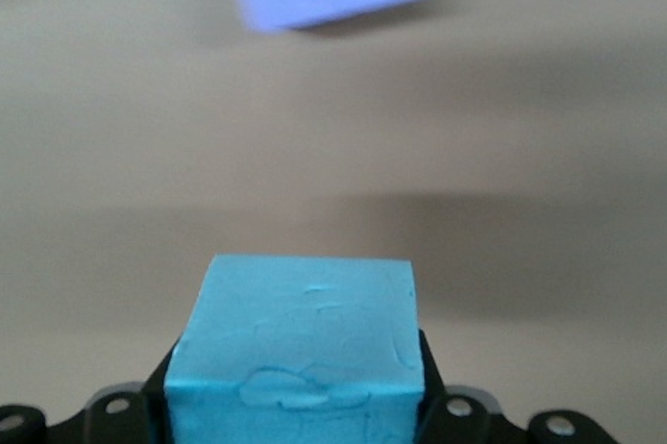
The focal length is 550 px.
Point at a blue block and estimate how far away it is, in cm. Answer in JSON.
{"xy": [294, 384], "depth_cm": 12.3}
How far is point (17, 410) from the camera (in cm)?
11.0
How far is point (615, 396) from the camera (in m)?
0.310
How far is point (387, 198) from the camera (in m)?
0.289
